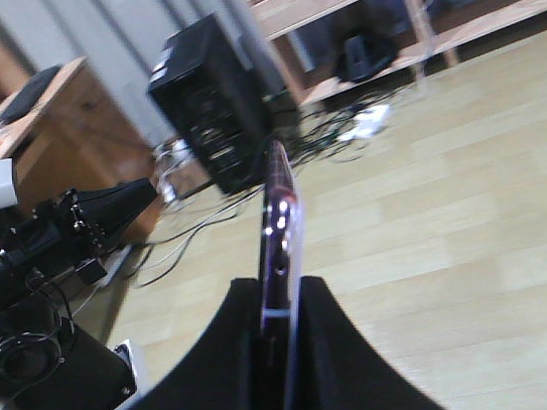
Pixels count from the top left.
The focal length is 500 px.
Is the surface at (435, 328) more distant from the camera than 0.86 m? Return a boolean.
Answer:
true
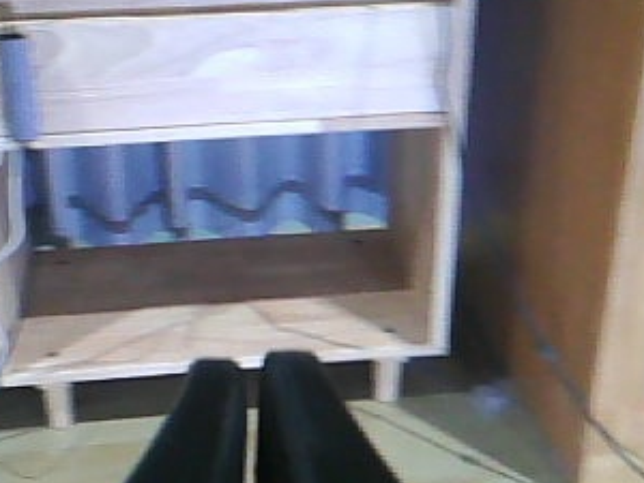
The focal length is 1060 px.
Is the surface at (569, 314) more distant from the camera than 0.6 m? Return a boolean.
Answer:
true
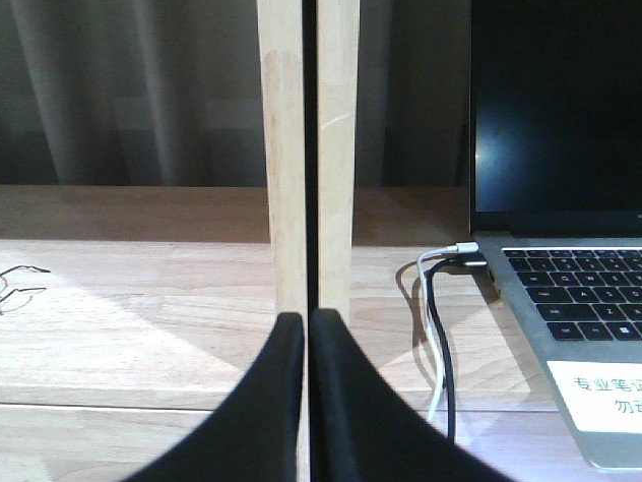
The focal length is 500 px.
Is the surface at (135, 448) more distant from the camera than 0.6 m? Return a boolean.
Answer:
false
